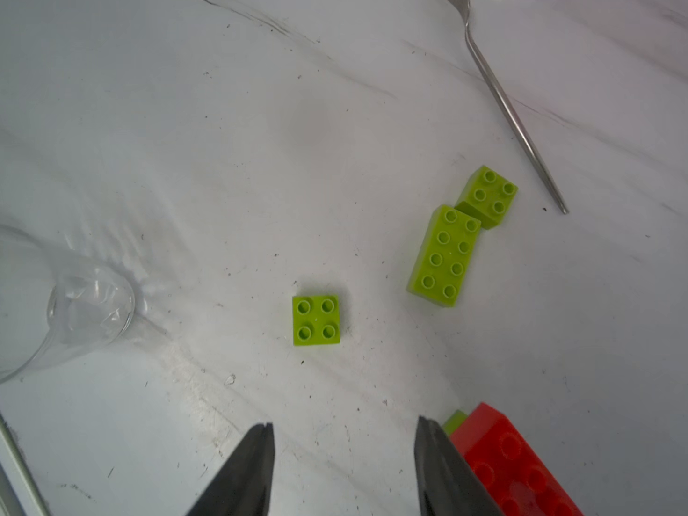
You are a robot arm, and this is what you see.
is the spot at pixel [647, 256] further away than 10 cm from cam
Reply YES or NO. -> YES
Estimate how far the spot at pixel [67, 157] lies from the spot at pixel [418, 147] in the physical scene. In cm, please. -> 26.6 cm
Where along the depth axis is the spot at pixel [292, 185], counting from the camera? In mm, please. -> 241 mm
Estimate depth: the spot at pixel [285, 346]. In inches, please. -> 8.9 in
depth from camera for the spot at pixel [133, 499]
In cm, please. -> 20.5 cm
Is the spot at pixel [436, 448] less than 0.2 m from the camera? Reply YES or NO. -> YES
